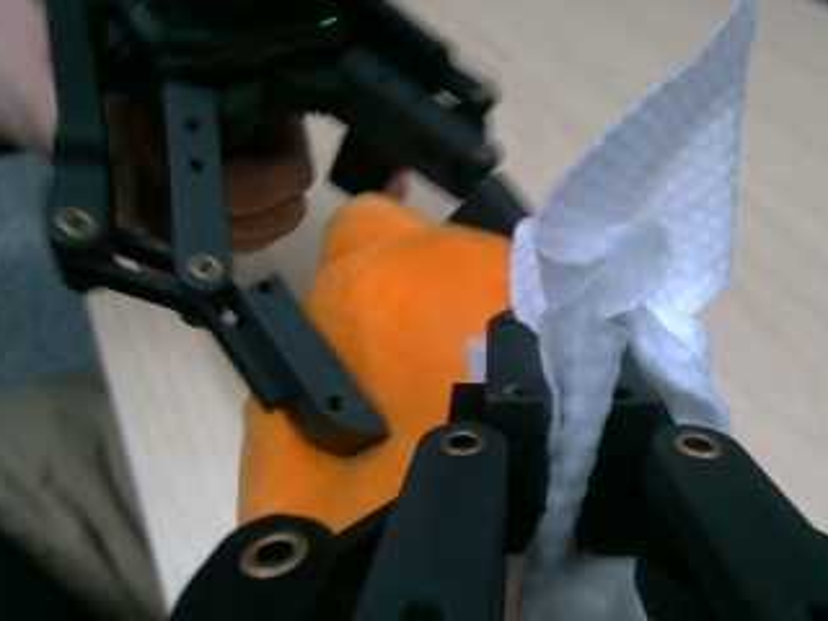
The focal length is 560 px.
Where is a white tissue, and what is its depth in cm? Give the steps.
Location: (622, 244)
Endpoints: (512, 300), (695, 313)
Size in pixels = √((695 − 512)² + (313 − 300)²) = 183 px
True size ≈ 3.3 cm
Depth = focal length × true size ÷ size in pixels = 560 × 3.3 ÷ 183 = 10.1 cm
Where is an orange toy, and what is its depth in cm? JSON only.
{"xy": [404, 296], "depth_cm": 11.2}
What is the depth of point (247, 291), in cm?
11.1
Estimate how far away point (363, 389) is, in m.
0.10
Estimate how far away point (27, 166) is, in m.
1.21
